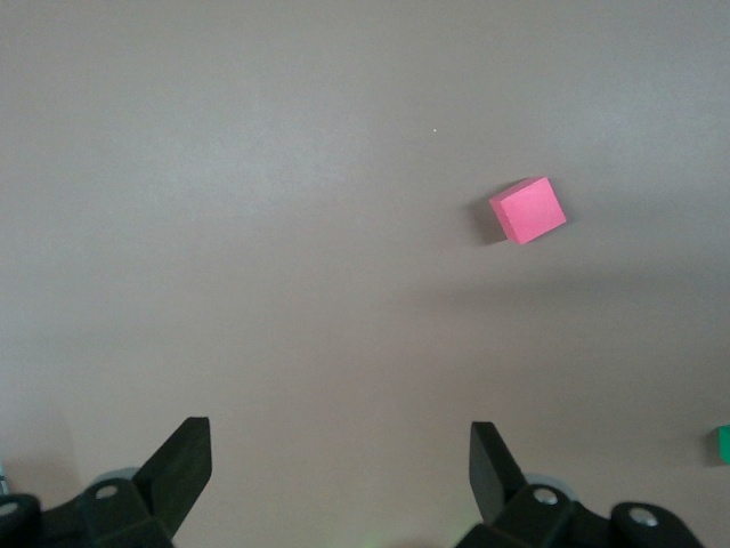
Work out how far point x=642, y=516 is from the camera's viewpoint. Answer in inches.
3.8 inches.
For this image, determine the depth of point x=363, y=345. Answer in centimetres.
62.5 centimetres.
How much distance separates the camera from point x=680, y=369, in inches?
23.9 inches.
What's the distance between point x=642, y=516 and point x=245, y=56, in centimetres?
60.5 centimetres.
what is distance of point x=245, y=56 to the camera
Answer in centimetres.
55.4 centimetres.
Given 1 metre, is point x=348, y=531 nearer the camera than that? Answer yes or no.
Yes.
